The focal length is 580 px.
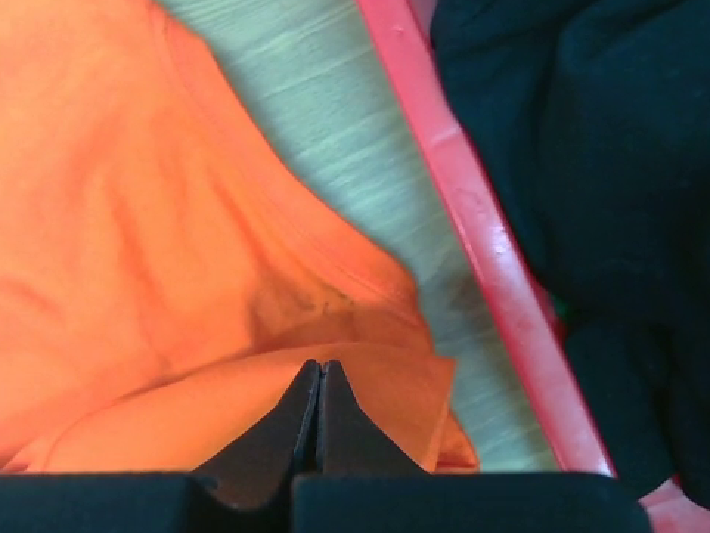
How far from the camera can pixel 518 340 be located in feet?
0.528

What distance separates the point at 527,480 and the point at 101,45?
0.276 metres

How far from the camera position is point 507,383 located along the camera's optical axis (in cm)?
23.8

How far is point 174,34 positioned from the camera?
243 millimetres

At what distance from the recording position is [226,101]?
0.241 m

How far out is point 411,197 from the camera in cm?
24.2

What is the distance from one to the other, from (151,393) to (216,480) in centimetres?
17.8

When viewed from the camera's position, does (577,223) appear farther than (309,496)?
Yes

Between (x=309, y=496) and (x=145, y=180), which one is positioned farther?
(x=145, y=180)

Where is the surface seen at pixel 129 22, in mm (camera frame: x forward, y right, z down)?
(251, -97, -104)

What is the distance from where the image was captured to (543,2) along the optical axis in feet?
0.459

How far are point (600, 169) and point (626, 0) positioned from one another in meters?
0.036

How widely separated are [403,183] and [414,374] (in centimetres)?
8.2

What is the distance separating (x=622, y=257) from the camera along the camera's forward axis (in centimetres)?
15.3

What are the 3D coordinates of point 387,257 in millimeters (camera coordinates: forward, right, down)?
(234, 13, -3)

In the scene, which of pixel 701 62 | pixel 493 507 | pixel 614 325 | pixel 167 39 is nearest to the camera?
pixel 493 507

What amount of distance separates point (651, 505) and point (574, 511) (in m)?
0.238

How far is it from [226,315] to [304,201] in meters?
0.062

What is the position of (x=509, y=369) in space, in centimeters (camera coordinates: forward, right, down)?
(23.8, 6.4, 4.3)

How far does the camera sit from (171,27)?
0.799ft

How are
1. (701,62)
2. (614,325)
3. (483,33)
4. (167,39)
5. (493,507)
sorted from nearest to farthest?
(493,507) < (701,62) < (483,33) < (614,325) < (167,39)

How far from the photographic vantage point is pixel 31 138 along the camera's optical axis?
0.261m
